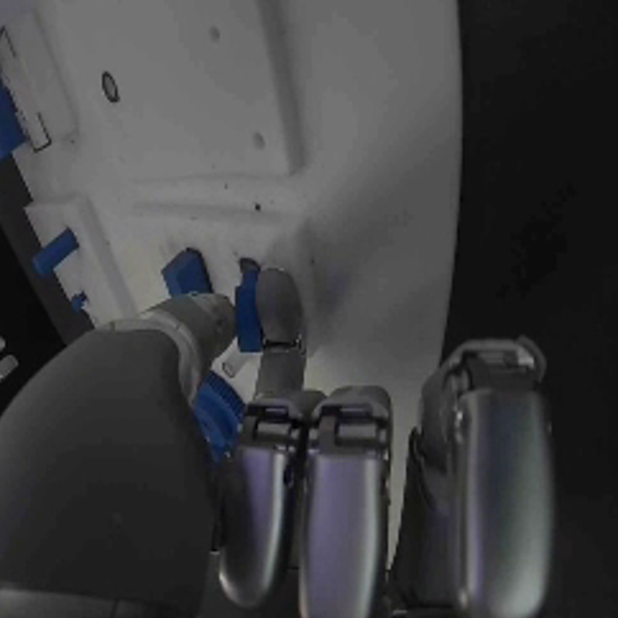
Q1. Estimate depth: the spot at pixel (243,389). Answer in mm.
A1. Roughly 225 mm.

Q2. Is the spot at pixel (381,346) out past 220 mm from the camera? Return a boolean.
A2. False

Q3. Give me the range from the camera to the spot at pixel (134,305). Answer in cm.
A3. Looks like 26.8 cm.

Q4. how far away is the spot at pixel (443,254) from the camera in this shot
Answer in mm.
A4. The spot at pixel (443,254) sits about 106 mm away.

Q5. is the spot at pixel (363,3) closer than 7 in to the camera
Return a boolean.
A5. True

